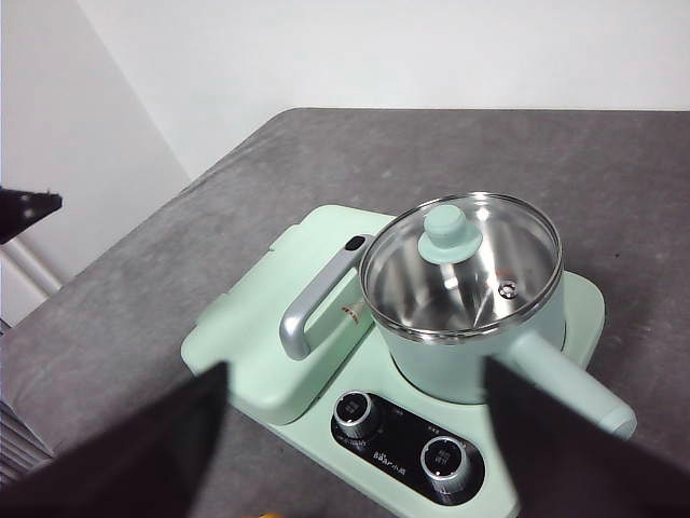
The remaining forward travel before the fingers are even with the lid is 237 millimetres.
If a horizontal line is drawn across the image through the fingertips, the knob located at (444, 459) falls below it.
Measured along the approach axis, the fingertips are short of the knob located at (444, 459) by 165 millimetres.
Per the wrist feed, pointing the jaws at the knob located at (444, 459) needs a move down.
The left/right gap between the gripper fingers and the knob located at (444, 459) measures 64 millimetres right.
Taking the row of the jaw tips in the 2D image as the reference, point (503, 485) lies below it.
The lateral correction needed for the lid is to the right.
